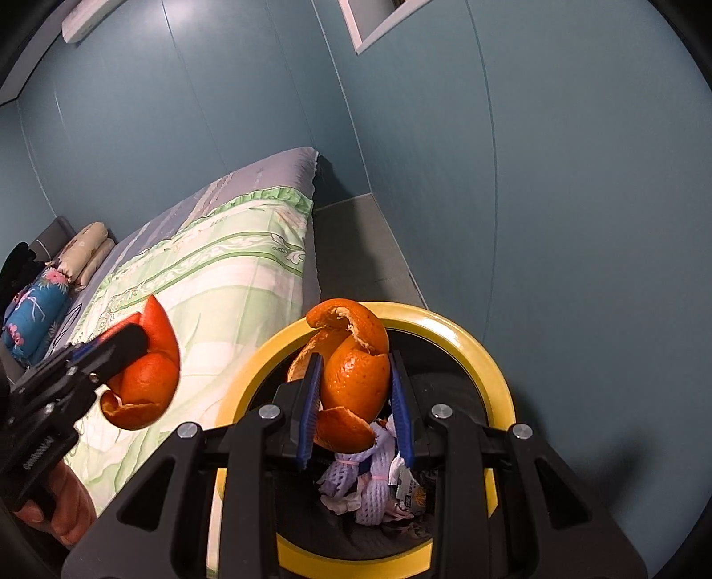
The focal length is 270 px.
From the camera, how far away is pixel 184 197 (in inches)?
61.76

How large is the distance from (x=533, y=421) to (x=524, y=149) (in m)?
0.344

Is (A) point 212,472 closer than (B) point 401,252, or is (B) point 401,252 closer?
(A) point 212,472

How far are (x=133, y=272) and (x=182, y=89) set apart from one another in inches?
49.21

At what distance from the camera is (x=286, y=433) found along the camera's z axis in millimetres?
71

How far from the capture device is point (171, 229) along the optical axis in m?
1.083

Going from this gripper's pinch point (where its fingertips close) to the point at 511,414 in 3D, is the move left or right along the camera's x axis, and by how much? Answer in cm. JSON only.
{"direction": "right", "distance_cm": 11.7}

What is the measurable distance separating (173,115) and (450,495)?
6.564 ft

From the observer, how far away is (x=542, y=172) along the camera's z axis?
0.573 ft

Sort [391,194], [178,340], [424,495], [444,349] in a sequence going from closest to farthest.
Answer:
[444,349]
[424,495]
[178,340]
[391,194]

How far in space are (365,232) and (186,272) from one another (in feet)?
3.406

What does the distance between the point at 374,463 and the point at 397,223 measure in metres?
0.967

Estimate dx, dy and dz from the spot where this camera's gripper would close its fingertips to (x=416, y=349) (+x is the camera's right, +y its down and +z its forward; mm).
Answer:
(62, 26, 147)

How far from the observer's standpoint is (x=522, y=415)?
1.079ft

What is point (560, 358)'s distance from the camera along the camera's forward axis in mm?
217

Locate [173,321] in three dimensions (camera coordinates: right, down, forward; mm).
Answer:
(-340, 60, 426)

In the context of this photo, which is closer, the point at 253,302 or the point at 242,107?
the point at 253,302

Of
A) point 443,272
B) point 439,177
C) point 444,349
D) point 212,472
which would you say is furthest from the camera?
point 443,272

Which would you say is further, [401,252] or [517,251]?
[401,252]

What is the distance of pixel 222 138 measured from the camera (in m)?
1.372

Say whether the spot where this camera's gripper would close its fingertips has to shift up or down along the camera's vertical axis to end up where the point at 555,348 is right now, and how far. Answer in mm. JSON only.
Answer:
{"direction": "down", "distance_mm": 26}

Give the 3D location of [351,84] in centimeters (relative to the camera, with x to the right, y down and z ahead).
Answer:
(-2.0, -92.2, 98.2)

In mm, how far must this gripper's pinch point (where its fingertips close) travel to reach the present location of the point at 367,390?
31

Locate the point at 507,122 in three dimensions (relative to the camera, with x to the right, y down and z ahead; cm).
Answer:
(14.1, -15.5, 19.1)

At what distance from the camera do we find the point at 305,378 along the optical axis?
0.097m

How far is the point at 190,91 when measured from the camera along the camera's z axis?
1.109 meters

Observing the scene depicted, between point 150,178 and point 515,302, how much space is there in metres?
2.142
